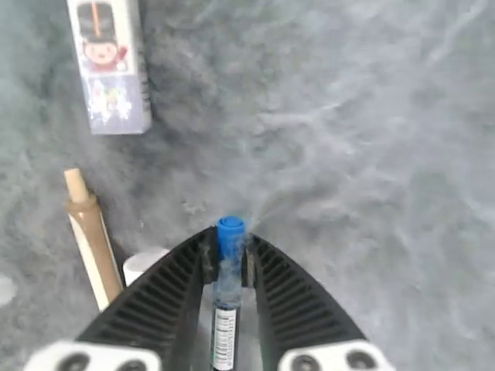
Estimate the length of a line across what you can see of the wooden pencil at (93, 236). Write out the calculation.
Actual size ~ 1.1 cm
Endpoints: (77, 242), (106, 233)
Apparent size = sqrt((106 - 77)**2 + (242 - 233)**2) = 30 px
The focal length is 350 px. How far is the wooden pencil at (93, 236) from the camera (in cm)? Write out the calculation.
Depth = focal length * actual size / apparent size = 350 * 1.1 / 30 = 12.8 cm
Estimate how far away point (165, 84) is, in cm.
11.7
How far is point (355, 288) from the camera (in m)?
0.14
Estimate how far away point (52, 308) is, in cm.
14.5
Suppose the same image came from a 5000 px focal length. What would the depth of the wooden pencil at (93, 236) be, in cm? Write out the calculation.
Depth = focal length * actual size / apparent size = 5000 * 1.1 / 30 = 183.3 cm
